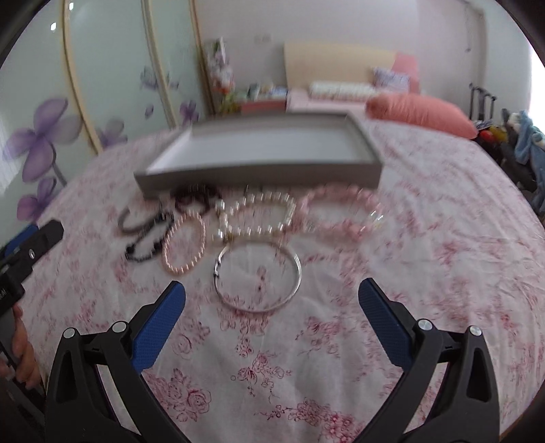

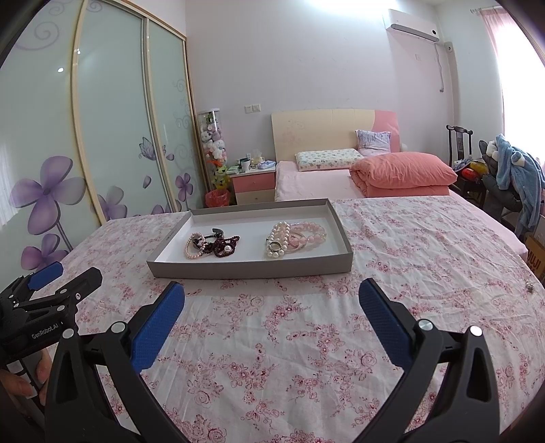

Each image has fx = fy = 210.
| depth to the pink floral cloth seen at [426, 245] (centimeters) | 30.4 |
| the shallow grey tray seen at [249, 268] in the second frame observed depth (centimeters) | 29.0 |
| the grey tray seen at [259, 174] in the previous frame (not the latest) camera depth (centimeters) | 23.2 |
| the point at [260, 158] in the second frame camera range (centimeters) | 223.8 |
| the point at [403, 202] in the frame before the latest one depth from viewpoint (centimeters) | 20.6 |
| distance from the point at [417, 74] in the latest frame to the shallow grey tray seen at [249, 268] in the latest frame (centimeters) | 307.5 |
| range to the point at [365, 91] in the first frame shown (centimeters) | 149.8 |
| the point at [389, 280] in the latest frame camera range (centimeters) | 25.7 |
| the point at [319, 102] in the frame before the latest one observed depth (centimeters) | 154.9 |
